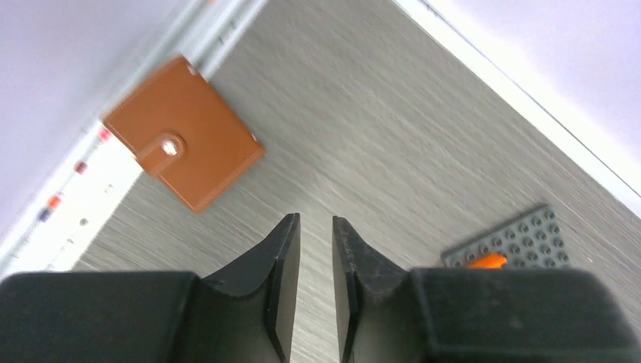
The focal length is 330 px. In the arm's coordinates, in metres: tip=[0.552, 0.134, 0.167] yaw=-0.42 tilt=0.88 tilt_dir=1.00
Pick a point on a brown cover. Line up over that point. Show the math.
Brown cover: pixel (174, 111)
Spot straight below the gripper: (286, 201)
Gap right in the image ≈ -0.091 m
Gap up in the image ≈ 0.073 m
Image right, in the arm's axes = (cos(yaw), sin(yaw)) = (cos(-0.42), sin(-0.42)) = (0.913, -0.408)
Image up, in the arm's axes = (-sin(yaw), cos(yaw)) = (0.408, 0.913)
Move = gap right * image right + gap up * image up = -0.091 * (0.913, -0.408) + 0.073 * (0.408, 0.913) = (-0.053, 0.104) m
Goal = tip + move = (0.552, 0.134) + (-0.053, 0.104) = (0.499, 0.238) m
Length of the move = sqrt((-0.053)^2 + 0.104^2) = 0.117 m
Lined up before moving (within 0.02 m)? 0.117 >= 0.02, so no
